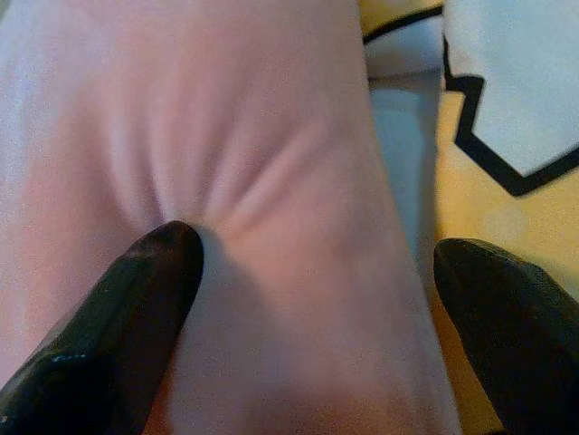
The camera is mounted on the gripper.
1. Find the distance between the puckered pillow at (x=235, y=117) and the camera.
~99 millimetres
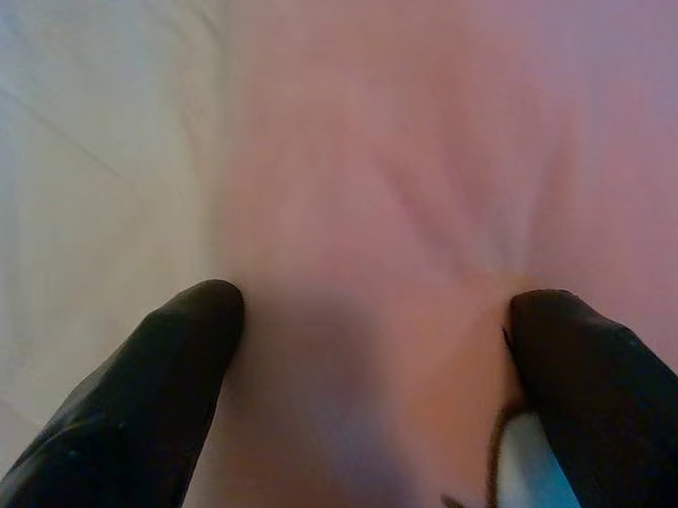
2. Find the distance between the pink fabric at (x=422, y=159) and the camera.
~98 millimetres
